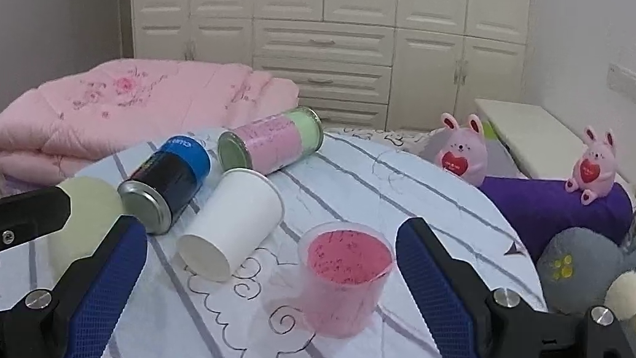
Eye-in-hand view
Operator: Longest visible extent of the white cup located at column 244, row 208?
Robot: About 10.4 cm.
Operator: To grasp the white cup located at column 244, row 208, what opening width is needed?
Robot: About 5.6 cm.
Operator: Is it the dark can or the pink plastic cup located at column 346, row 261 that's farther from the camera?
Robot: The dark can.
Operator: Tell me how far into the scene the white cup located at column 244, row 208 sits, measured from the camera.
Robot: About 31.2 cm.
